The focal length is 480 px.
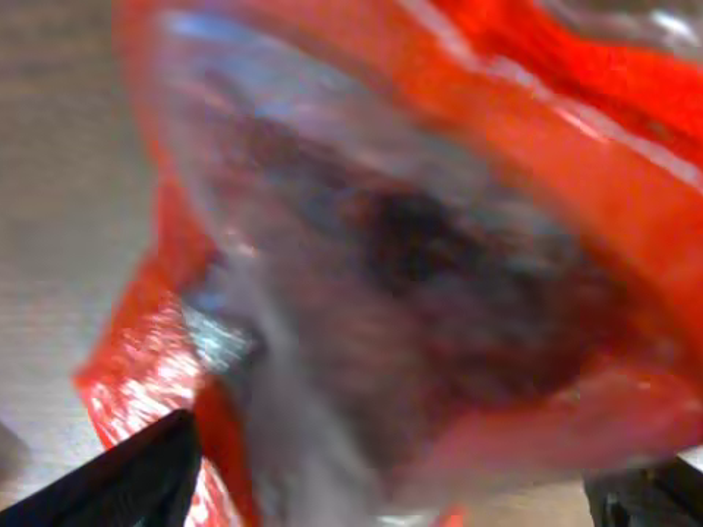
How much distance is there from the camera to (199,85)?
105 mm

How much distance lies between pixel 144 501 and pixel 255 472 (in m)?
0.05

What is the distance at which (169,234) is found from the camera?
12.2 cm

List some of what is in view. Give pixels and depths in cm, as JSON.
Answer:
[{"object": "bag", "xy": [510, 220], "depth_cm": 9.2}]

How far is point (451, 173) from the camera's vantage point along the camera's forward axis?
0.09 meters

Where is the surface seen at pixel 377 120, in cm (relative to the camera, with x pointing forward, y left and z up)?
(9.5, -0.5, 2.8)

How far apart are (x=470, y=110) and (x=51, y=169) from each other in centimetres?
11.1

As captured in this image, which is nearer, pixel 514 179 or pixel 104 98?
pixel 514 179

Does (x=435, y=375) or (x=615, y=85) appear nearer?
(x=615, y=85)

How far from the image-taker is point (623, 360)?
0.09 metres

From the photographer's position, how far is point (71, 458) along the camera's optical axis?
178 millimetres

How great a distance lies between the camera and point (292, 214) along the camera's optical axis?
0.351 feet

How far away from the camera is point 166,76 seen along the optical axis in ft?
0.35

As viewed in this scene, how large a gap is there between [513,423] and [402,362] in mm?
28

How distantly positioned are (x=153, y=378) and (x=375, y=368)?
58mm

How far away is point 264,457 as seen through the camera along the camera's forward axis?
0.412 ft

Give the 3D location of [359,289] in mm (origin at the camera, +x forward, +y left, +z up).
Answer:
(109, -2, -6)

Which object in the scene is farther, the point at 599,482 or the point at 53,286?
the point at 53,286
